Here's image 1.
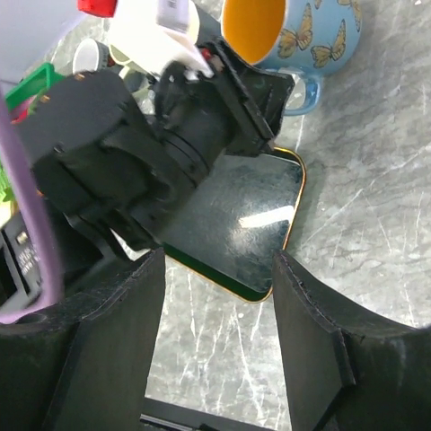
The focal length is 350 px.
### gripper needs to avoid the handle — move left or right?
Left.

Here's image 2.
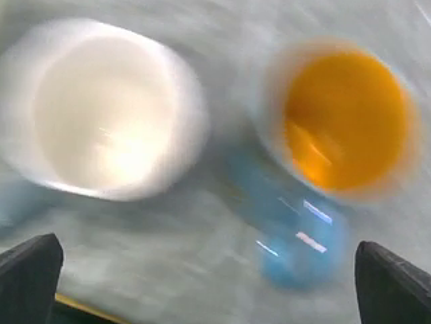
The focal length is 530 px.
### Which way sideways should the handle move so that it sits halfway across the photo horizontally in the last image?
Right.

